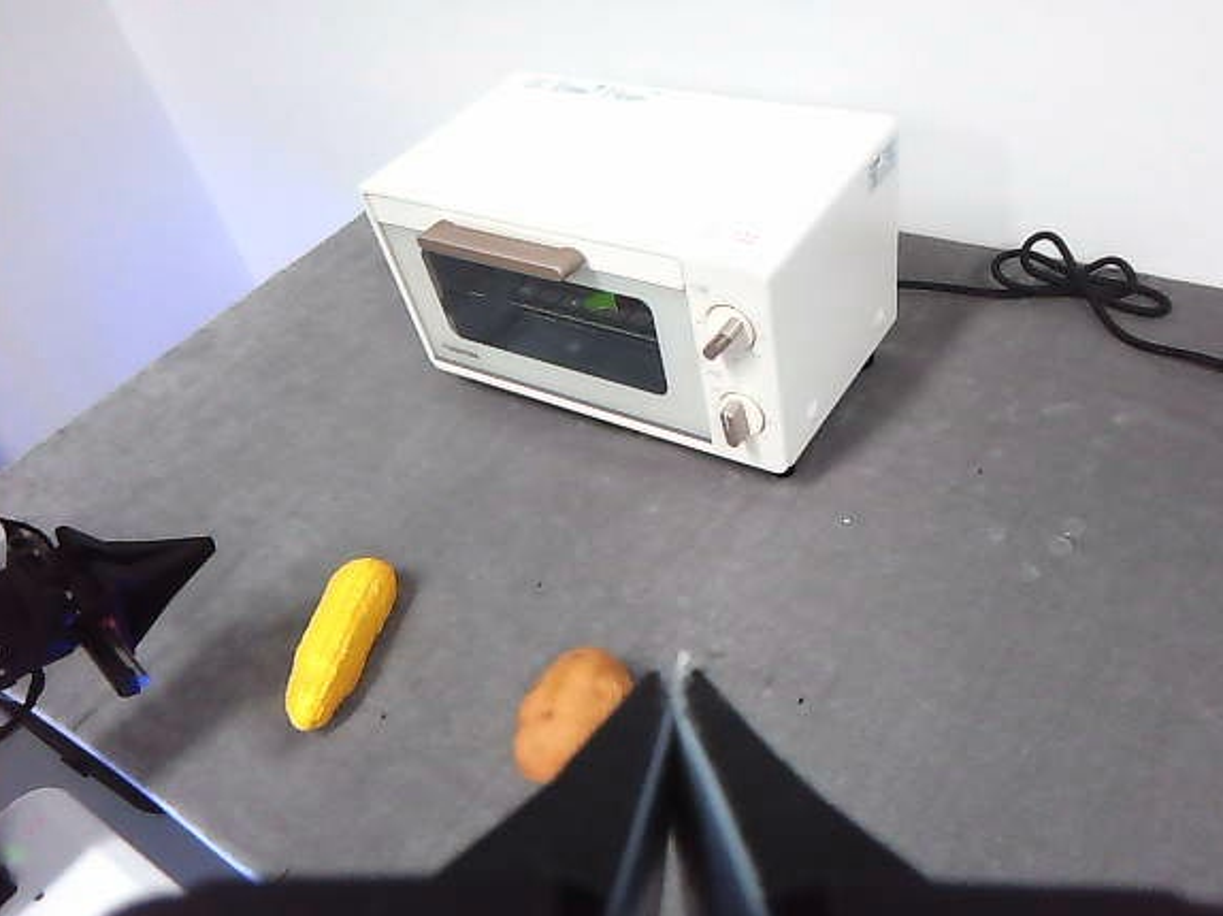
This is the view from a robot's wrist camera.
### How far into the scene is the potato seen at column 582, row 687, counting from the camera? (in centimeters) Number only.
57.5

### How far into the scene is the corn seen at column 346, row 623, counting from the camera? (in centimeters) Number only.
66.0

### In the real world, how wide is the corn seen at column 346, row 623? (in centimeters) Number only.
4.4

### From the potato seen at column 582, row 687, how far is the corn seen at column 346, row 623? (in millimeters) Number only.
192

